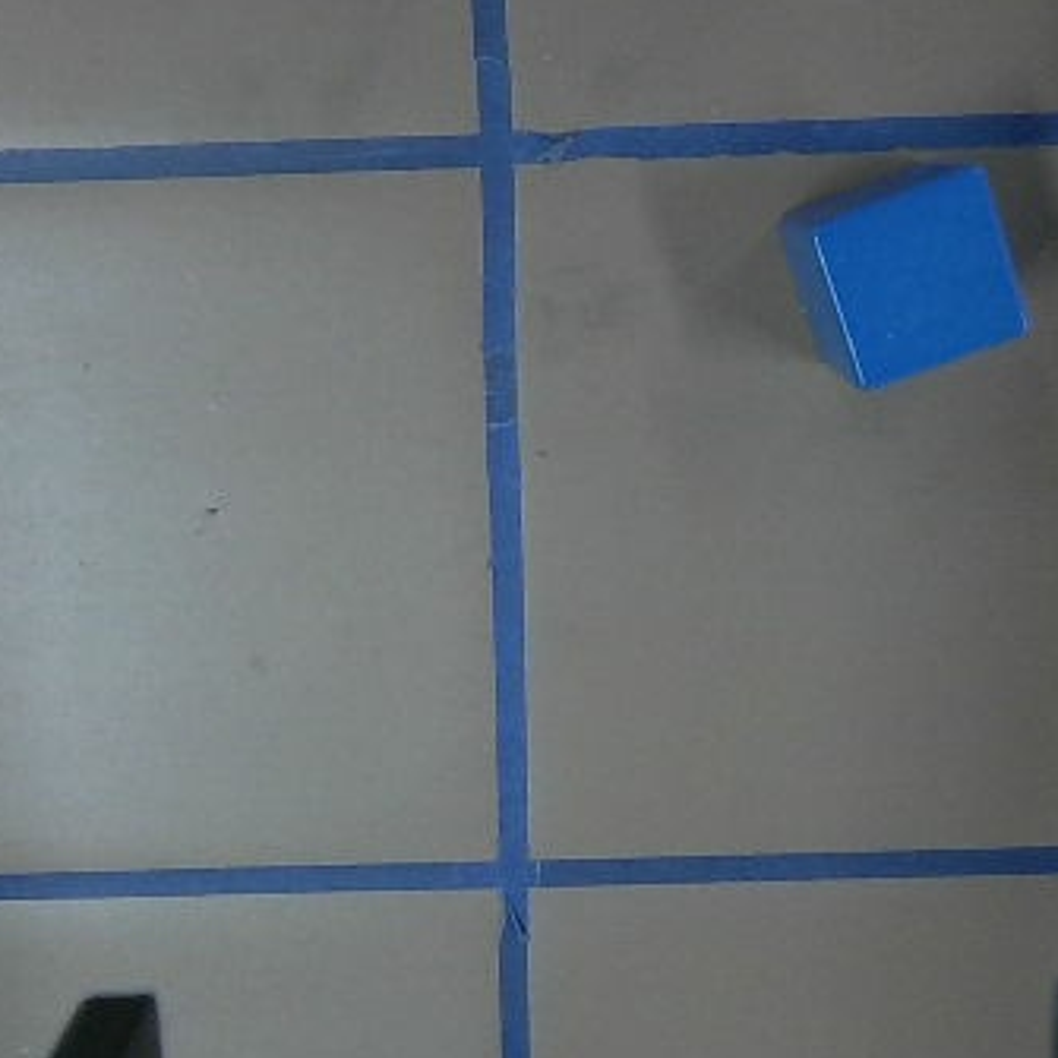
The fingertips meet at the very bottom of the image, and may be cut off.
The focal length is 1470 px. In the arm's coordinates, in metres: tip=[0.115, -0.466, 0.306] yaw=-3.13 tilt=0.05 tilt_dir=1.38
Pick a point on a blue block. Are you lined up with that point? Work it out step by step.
Blue block: at (901, 260)
Going straight down, the gripper lands at: (539, 511)
Error right in the image ~ 0.099 m
Error up in the image ~ 0.078 m
Image right, in the arm's axes = (cos(yaw), sin(yaw)) = (cos(-3.13), sin(-3.13)) = (-1.000, -0.012)
Image up, in the arm's axes = (-sin(yaw), cos(yaw)) = (0.012, -1.000)
Move = error right * image right + error up * image up = 0.099 * (-1.000, -0.012) + 0.078 * (0.012, -1.000) = (-0.098, -0.079) m
Target = tip + move = (0.115, -0.466) + (-0.098, -0.079) = (0.017, -0.545) m
Distance to move = sqrt((-0.098)**2 + (-0.079)**2) = 0.126 m
Lined up (within 0.02 m)? 0.126 >= 0.02, so no
